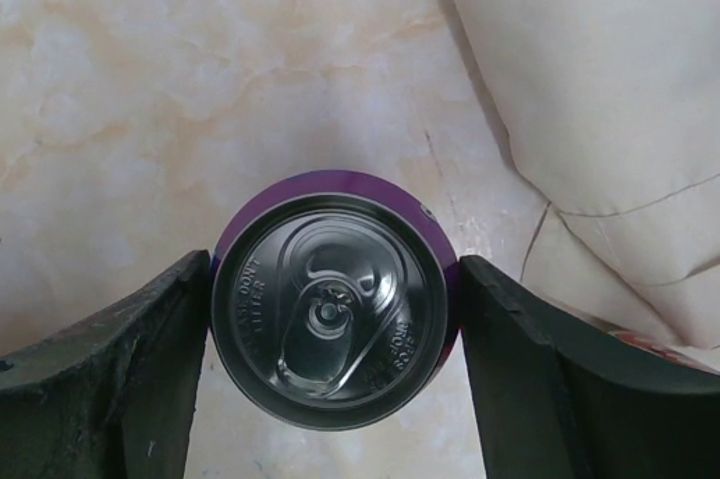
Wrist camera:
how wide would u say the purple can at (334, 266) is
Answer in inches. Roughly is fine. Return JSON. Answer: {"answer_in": 2}
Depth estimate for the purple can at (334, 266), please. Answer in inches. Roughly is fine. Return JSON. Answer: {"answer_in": 5}
